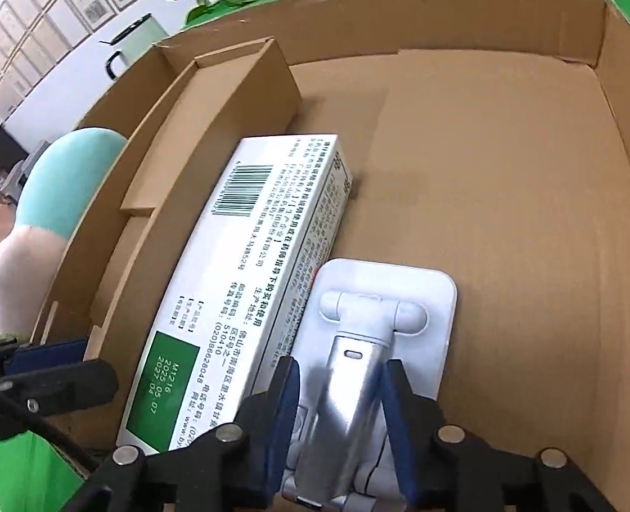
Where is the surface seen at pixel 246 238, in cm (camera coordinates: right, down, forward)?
(-3.0, -0.8, 15.2)

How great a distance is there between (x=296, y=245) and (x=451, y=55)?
21.4 cm

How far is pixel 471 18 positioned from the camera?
0.664 ft

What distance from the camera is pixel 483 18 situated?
7.78 inches

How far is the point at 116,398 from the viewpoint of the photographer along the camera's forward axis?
129 mm

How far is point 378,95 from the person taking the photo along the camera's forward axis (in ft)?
0.764

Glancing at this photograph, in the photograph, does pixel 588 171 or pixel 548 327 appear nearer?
pixel 548 327

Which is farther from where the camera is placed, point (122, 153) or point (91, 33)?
point (91, 33)

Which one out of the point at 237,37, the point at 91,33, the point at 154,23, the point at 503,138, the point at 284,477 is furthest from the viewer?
the point at 91,33

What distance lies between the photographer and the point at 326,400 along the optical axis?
119mm

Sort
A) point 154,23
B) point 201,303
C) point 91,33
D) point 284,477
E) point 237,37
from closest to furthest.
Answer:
point 284,477 → point 201,303 → point 237,37 → point 154,23 → point 91,33

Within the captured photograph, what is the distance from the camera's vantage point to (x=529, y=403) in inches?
4.39

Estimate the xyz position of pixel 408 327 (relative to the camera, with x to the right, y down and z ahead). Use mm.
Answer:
(36, 27, 127)

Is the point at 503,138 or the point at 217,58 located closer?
the point at 503,138

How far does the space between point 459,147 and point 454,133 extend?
13 millimetres

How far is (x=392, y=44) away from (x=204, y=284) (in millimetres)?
248

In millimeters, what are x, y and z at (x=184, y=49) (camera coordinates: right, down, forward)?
(-147, -229, 313)

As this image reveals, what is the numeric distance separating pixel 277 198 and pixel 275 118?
9.1cm

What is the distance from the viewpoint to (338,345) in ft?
0.421

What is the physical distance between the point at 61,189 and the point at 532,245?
0.893ft

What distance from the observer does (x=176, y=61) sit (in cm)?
33.2

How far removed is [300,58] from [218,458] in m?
0.325

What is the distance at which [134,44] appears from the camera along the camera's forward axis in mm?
398
